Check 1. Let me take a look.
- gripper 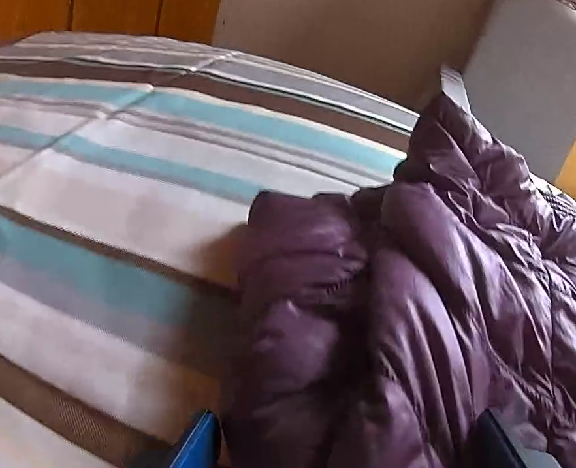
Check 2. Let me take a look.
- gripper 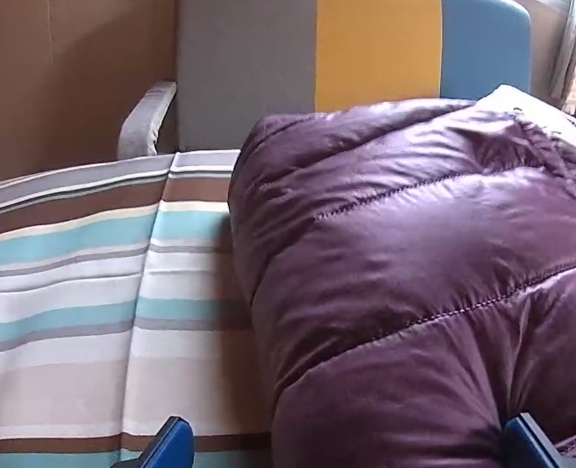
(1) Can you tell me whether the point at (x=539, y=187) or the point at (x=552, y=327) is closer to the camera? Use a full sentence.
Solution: Looking at the point at (x=539, y=187) and the point at (x=552, y=327), the camera sits closer to the point at (x=552, y=327).
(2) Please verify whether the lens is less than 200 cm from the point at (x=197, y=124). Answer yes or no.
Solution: yes
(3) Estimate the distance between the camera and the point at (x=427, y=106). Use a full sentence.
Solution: The distance from the camera to the point at (x=427, y=106) is 22.8 cm.
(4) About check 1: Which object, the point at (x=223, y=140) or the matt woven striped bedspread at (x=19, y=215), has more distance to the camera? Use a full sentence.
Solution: Of the point at (x=223, y=140) and the matt woven striped bedspread at (x=19, y=215), the one sitting further away is the point at (x=223, y=140).
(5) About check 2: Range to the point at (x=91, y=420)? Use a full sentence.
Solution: The camera is separated from the point at (x=91, y=420) by 16.1 cm.
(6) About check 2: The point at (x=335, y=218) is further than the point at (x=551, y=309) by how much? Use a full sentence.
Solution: The camera's distance to the point at (x=335, y=218) is greater than its distance to the point at (x=551, y=309) by 5.0 cm.
